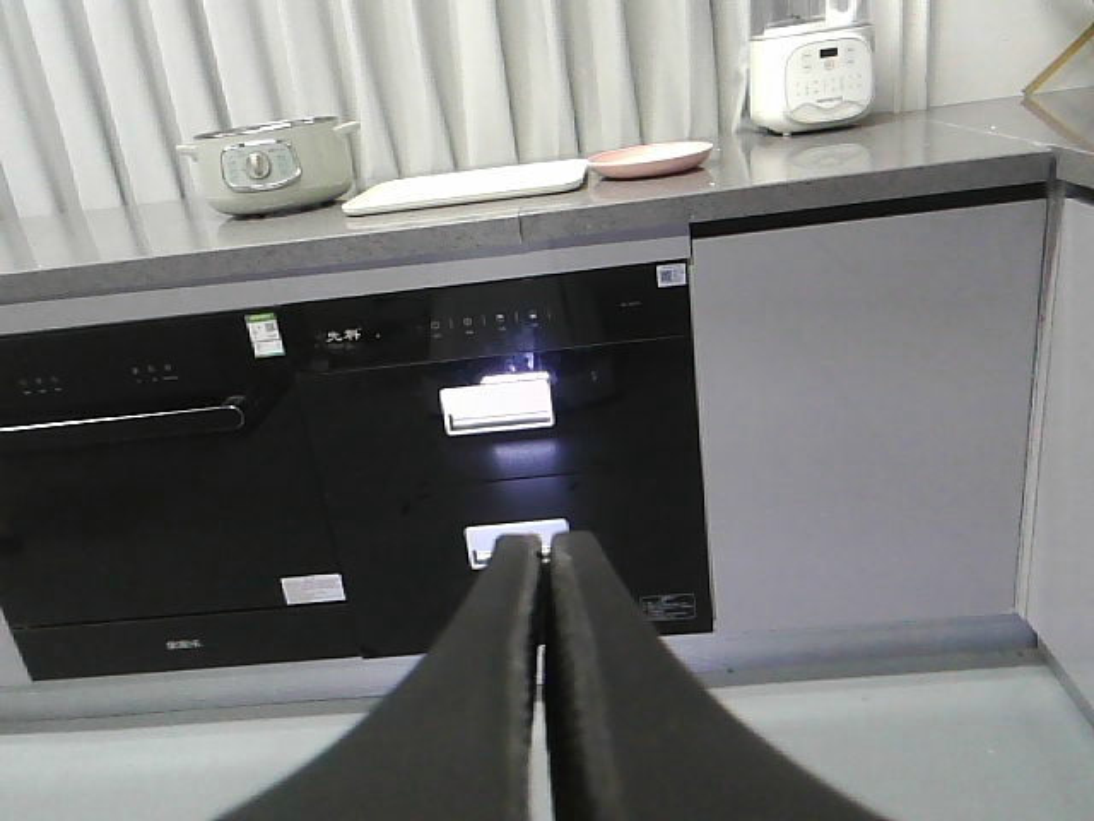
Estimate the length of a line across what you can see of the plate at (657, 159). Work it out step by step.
Actual size ≈ 17.8 cm
Opposite edges: (591, 166), (708, 154)
Apparent size = sqrt((708 - 591)^2 + (166 - 154)^2) = 118 px
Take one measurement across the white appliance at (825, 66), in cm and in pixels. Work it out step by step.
Actual size ≈ 21.1 cm
Opposite edges: (749, 66), (872, 66)
Apparent size = 872 - 749 = 123 px
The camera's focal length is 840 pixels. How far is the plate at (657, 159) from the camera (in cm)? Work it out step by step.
Distance = focal length * actual size / apparent size = 840 * 17.8 / 118 = 126.7 cm
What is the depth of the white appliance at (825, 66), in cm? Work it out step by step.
Distance = focal length * actual size / apparent size = 840 * 21.1 / 123 = 144.1 cm
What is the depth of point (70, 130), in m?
1.765
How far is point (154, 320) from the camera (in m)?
1.227
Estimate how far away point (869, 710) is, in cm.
134.1
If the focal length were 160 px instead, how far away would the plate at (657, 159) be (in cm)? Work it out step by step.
Distance = focal length * actual size / apparent size = 160 * 17.8 / 118 = 24.1 cm
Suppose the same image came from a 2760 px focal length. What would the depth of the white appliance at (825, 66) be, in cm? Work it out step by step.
Distance = focal length * actual size / apparent size = 2760 * 21.1 / 123 = 473.5 cm
